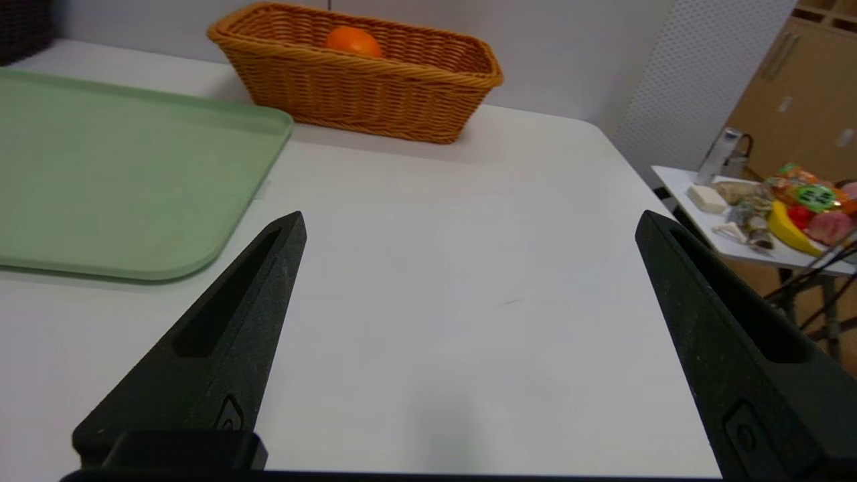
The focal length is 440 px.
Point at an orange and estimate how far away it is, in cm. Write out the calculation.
Pixel: (349, 39)
Opposite edges: (328, 35), (379, 45)
Size in the image = sqrt((379 - 328)^2 + (45 - 35)^2) = 52 px
Real size ≈ 5.7 cm
Depth = focal length * real size / size in the image = 440 * 5.7 / 52 = 48.2 cm
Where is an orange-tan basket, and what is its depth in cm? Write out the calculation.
Pixel: (409, 94)
Opposite edges: (222, 50), (485, 95)
Size in the image = sqrt((485 - 222)^2 + (95 - 50)^2) = 267 px
Real size ≈ 25.4 cm
Depth = focal length * real size / size in the image = 440 * 25.4 / 267 = 41.9 cm
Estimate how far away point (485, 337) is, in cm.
27.0
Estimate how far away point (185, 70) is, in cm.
54.4
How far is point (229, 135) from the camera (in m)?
0.42
